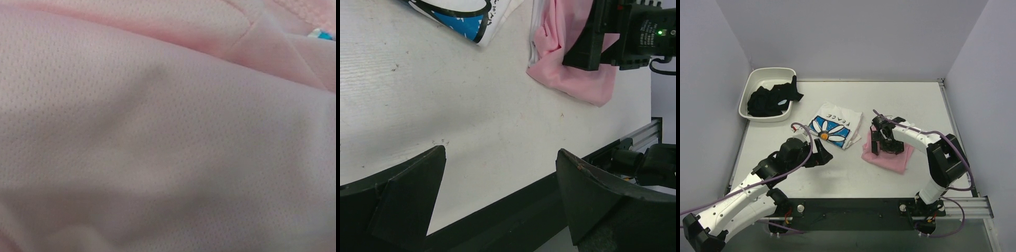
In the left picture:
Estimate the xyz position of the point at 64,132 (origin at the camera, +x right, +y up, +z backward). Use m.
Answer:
(-0.030, -0.002, -0.097)

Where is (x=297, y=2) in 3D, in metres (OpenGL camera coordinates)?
(0.050, 0.047, -0.128)

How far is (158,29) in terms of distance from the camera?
11.4 centimetres

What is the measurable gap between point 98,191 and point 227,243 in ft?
0.141

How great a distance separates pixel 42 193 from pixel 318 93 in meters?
0.094

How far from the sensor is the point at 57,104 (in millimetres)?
95

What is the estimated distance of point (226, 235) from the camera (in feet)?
0.329

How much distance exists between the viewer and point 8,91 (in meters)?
0.093

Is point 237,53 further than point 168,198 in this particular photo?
Yes

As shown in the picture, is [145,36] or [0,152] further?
[145,36]

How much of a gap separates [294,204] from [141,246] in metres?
0.050

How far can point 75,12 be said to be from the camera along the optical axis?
11.4cm

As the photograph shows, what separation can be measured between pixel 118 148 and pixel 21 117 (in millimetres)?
29

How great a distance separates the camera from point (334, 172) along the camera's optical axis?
0.104m

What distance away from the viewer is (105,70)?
0.097 metres

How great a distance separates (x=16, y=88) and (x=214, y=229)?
0.234ft

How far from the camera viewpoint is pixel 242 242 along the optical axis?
0.331ft

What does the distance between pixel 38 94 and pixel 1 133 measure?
1.5 cm

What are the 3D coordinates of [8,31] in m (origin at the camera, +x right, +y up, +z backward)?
(-0.046, 0.027, -0.096)

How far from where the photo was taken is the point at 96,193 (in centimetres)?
9.9
